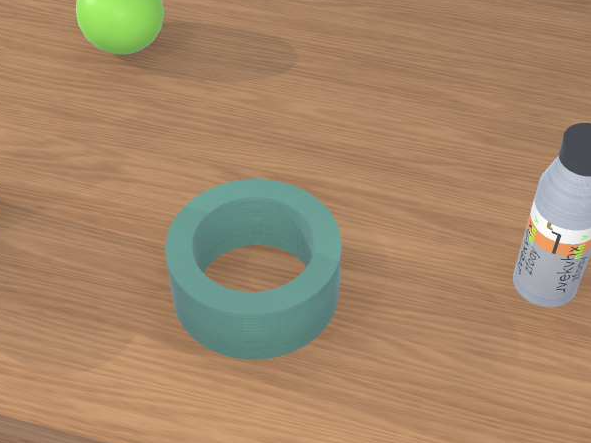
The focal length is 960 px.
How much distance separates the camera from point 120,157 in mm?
706

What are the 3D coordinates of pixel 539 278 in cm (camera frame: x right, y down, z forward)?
(15.4, 3.6, 59.9)

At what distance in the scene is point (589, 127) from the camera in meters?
0.540

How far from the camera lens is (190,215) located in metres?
0.605

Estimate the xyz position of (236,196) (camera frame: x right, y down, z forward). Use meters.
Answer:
(-0.038, -0.016, 0.615)

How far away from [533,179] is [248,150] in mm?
210

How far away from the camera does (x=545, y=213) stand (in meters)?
0.561

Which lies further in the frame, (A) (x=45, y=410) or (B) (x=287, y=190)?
(B) (x=287, y=190)

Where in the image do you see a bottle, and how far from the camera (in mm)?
(566, 217), 552 mm

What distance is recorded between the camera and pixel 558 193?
0.548 m

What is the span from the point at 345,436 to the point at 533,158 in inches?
10.69

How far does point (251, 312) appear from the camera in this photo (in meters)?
0.555

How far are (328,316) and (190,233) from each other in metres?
0.101

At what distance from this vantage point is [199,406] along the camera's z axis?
1.867ft

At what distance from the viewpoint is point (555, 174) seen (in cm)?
54.8

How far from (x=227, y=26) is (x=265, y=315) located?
336mm
